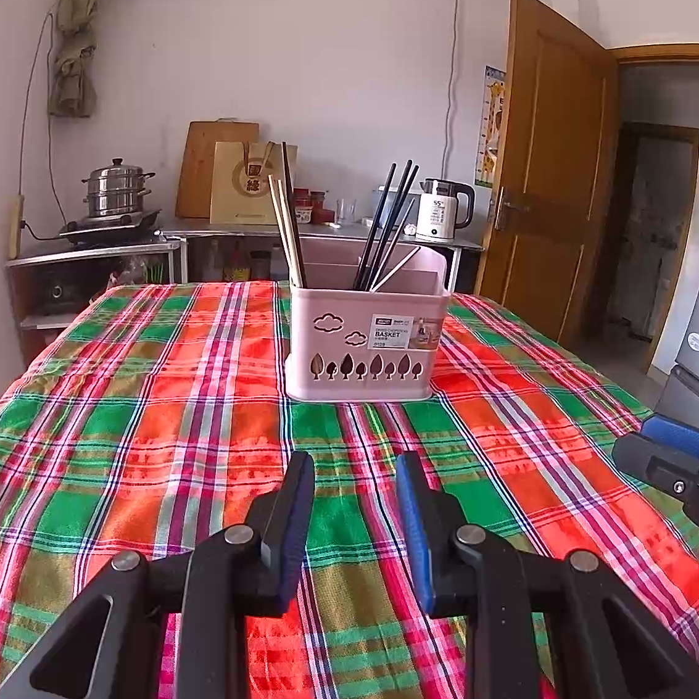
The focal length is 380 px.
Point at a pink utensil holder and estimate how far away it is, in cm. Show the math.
Position in the image: (357, 345)
Edges: (291, 318), (441, 329)
Size in pixels = √((441 - 291)² + (329 - 318)²) = 150 px
Real size ≈ 13.8 cm
Distance = focal length · real size / size in pixels = 380 · 13.8 / 150 = 35.0 cm
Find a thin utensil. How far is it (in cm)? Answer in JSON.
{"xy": [361, 270], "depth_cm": 35.0}
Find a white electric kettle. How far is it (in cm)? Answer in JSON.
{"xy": [440, 223], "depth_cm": 130.9}
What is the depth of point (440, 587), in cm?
6.7
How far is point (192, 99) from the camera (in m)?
1.232
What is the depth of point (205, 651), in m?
0.045
